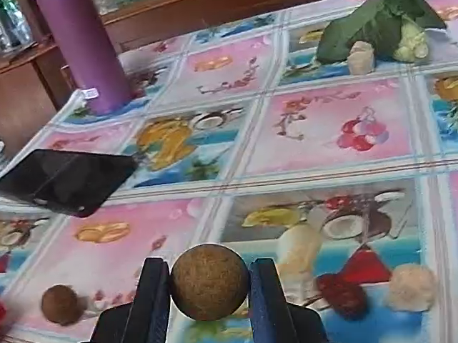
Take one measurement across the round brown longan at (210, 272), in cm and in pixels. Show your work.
Actual size ~ 2.2 cm
Endpoints: (210, 244), (210, 321)
Size in pixels = 321 - 244 = 77 px
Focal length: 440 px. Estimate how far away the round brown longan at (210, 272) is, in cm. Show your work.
Distance from the camera = focal length * actual size / size in pixels = 440 * 2.2 / 77 = 12.6 cm
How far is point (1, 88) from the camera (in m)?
1.595
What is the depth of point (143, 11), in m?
1.382
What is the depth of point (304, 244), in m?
0.245
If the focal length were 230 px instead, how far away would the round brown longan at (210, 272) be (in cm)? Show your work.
Distance from the camera = focal length * actual size / size in pixels = 230 * 2.2 / 77 = 6.6 cm
